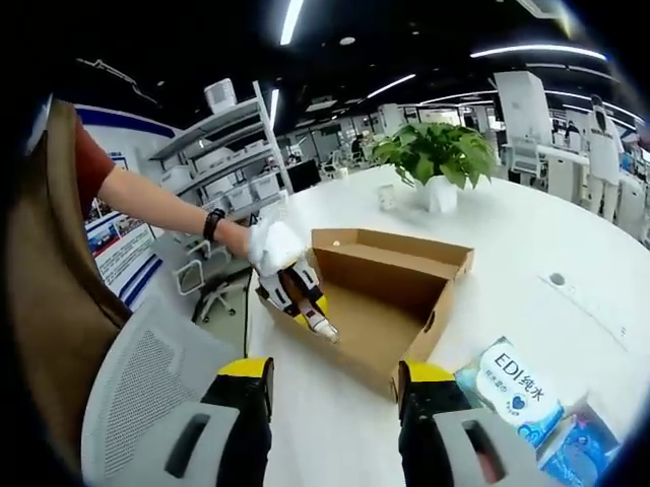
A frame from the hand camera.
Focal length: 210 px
Input: What is the distance between the camera and the small cup at [389, 201]?
A. 126.7 centimeters
B. 74.6 centimeters
Output: B.
Input: Find the distance between the bottle at [325, 327] and the camera.
A. 57.1 centimeters
B. 33.5 centimeters
Output: B.
Input: Tell me the distance from the camera to the potted plant at [432, 162].
A. 512.0 centimeters
B. 107.5 centimeters
C. 234.7 centimeters
D. 49.3 centimeters
Output: D.
Input: Please report how much more distance separates the camera from point [488, 297] than from point [373, 443].
A. 130.1 centimeters
B. 12.5 centimeters
C. 27.3 centimeters
D. 59.6 centimeters
Output: B.
Input: How far from the camera would you say point [244, 213] is?
A. 205.1 centimeters
B. 443.8 centimeters
Output: A.
Input: Could you estimate how far point [418, 295] is from the camera?
A. 31.0 centimeters
B. 67.4 centimeters
Output: A.
Input: For this image, is point [374, 130] less than 220 centimeters away from the camera?
A. Yes
B. No
Output: B.
